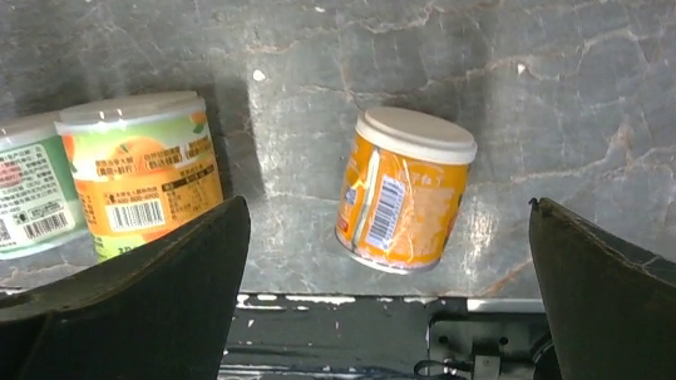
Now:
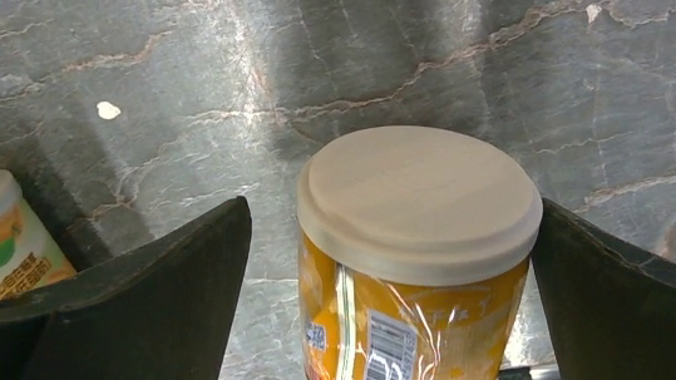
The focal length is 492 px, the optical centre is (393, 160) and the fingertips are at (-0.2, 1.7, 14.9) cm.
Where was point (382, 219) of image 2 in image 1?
[399, 128]
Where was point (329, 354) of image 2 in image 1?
[355, 207]
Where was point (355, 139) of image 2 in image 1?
[389, 109]
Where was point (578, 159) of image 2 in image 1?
[508, 151]
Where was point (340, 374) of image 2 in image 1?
[359, 218]
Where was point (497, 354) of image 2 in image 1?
[444, 225]
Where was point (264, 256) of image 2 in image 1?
[318, 181]
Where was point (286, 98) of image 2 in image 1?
[355, 86]
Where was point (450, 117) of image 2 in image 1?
[440, 112]
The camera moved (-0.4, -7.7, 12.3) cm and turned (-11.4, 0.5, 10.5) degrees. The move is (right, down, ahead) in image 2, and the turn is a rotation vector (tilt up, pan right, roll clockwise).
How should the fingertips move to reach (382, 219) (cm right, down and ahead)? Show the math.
In image 1: (399, 128)
Lens distortion: small
Corrected for the turn = (399, 128) rotated by (11.4, -0.5, -10.5) degrees = (380, 27)
Parallax in y = 27 - 219 = -192 px
Pixels from centre = 27 - 160 = -133 px
Depth = (focal length · move down - pixels from centre · move ahead) / parallax = (492 · (-7.7) - (-133) · 12.3) / (-192) = (-3788.4 - (-1635.9)) / (-192) = -2152.5 / (-192) = 11.2 cm
Right of the camera = (x - centre x) · depth / focal length = (382 - 393) · 11.2 / 492 = -0.3 cm
Down from the camera = (y - centre y) · depth / focal length = (219 - 160) · 11.2 / 492 = 1.3 cm
Offset = (right, down, depth) - fingertips = (-0.3, 1.3, 11.2) - (-0.2, 1.7, 14.9) = (-0.1, -0.4, -3.7) cm
Between the fingers? no
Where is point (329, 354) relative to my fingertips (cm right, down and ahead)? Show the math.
In image 1: (355, 207)
Lens distortion: small
Corrected for the turn = (355, 207) rotated by (11.4, -0.5, -10.5) degrees = (351, 116)
Parallax in y = 116 - 354 = -238 px
Pixels from centre = 116 - 160 = -44 px
Depth = (focal length · move down - pixels from centre · move ahead) / parallax = (492 · (-7.7) - (-44) · 12.3) / (-238) = (-3788.4 - (-541.2)) / (-238) = -3247.2 / (-238) = 13.6 cm
Right of the camera = (x - centre x) · depth / focal length = (329 - 393) · 13.6 / 492 = -1.8 cm
Down from the camera = (y - centre y) · depth / focal length = (354 - 160) · 13.6 / 492 = 5.4 cm
Offset = (right, down, depth) - fingertips = (-1.8, 5.4, 13.6) - (-0.2, 1.7, 14.9) = (-1.6, 3.7, -1.3) cm
Between the fingers? maybe
